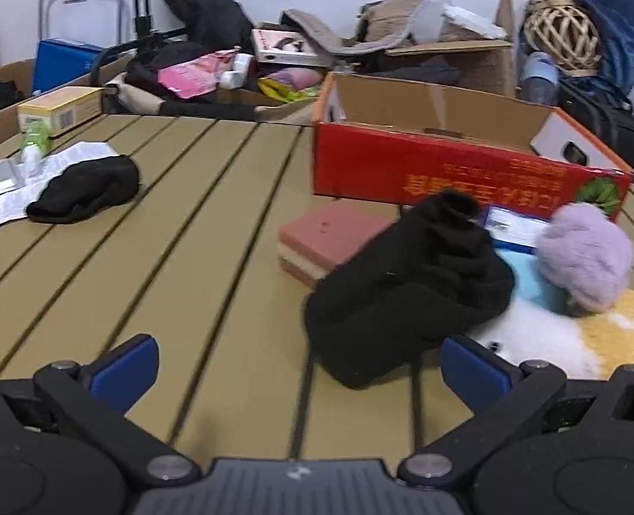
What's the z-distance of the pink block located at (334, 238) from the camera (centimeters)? ~29.4 centimeters
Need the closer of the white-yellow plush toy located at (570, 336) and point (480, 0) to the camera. The white-yellow plush toy located at (570, 336)
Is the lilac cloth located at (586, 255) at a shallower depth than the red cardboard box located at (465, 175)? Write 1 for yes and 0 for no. 1
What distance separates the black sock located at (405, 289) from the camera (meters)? ~0.230 meters
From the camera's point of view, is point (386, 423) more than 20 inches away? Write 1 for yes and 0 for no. 0
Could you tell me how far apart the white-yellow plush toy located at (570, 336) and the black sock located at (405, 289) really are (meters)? ~0.093 meters
